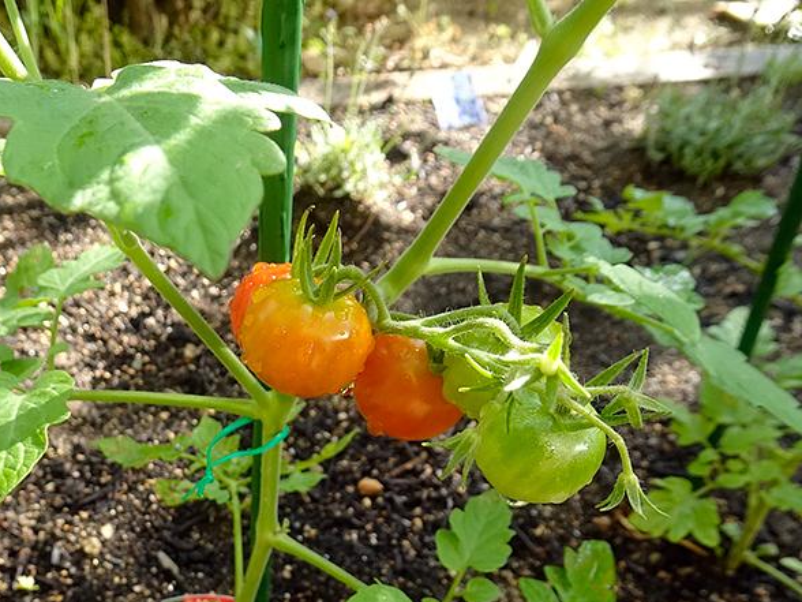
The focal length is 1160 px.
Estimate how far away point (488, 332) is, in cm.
25.1
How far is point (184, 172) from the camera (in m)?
0.21
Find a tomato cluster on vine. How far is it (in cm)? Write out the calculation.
Position in the image: (439, 373)
Edges: (235, 295), (624, 447)
Apparent size = √((624 - 235)² + (447 - 295)²) = 418 px
True size ≈ 9.3 cm
Distance = focal length · true size / apparent size = 1160 · 9.3 / 418 = 25.8 cm
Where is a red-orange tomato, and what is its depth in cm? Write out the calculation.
Position in the image: (304, 340)
Edges: (242, 324), (367, 355)
Apparent size = √((367 - 242)² + (355 - 324)²) = 129 px
True size ≈ 2.9 cm
Distance = focal length · true size / apparent size = 1160 · 2.9 / 129 = 26.1 cm
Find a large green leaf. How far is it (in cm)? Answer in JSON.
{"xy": [147, 152], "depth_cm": 21.5}
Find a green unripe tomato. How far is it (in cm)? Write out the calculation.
Position in the image: (535, 451)
Edges: (478, 426), (593, 475)
Apparent size = √((593 - 478)² + (475 - 426)²) = 125 px
True size ≈ 2.7 cm
Distance = focal length · true size / apparent size = 1160 · 2.7 / 125 = 25.1 cm
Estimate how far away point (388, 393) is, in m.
0.27
